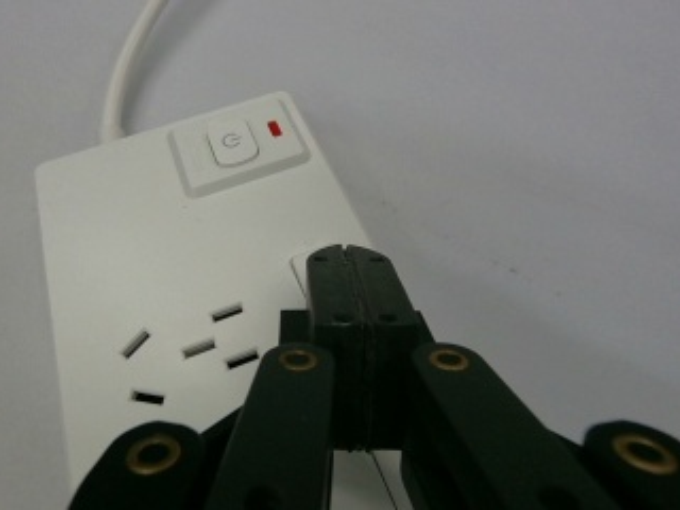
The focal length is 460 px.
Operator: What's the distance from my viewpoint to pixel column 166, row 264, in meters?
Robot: roughly 0.119 m
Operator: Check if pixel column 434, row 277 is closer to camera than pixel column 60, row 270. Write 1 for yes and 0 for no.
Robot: 0
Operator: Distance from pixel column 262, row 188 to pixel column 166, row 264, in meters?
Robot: roughly 0.034 m
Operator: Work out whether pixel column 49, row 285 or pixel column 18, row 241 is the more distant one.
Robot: pixel column 18, row 241
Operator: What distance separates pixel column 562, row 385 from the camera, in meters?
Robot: roughly 0.133 m
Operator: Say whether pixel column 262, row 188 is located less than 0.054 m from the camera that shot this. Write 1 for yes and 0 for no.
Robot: 0
